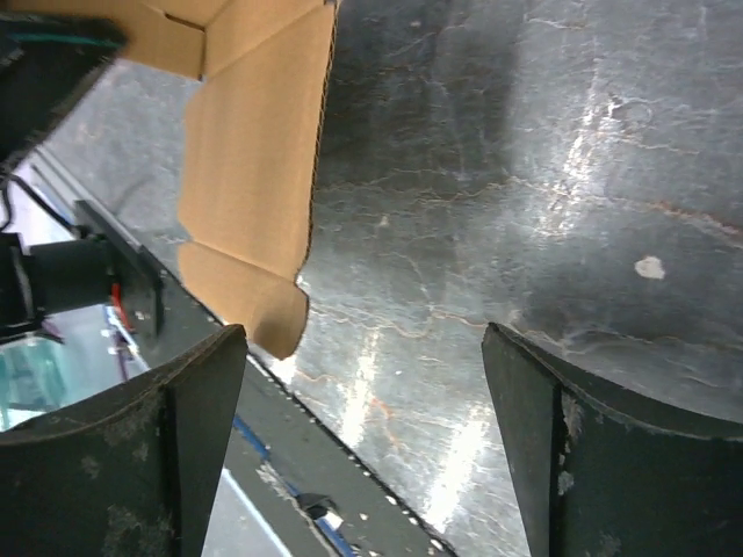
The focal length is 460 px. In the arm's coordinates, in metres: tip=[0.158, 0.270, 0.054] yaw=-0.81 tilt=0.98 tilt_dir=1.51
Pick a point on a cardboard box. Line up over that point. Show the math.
Cardboard box: pixel (259, 52)
Where the gripper would land: (439, 308)
Offset right in the image: about -0.048 m
Offset up in the image: about 0.094 m
Image right, in the arm's axes = (cos(yaw), sin(yaw)) = (cos(-0.81), sin(-0.81)) = (0.689, -0.724)
Image up, in the arm's axes = (-sin(yaw), cos(yaw)) = (0.724, 0.689)
Move = offset right * image right + offset up * image up = -0.048 * (0.689, -0.724) + 0.094 * (0.724, 0.689) = (0.035, 0.100) m
Target = tip + move = (0.158, 0.270) + (0.035, 0.100) = (0.193, 0.370) m
Distance to move = sqrt(0.035^2 + 0.100^2) = 0.106 m
Lined up before moving (within 0.02 m)? 0.106 >= 0.02, so no
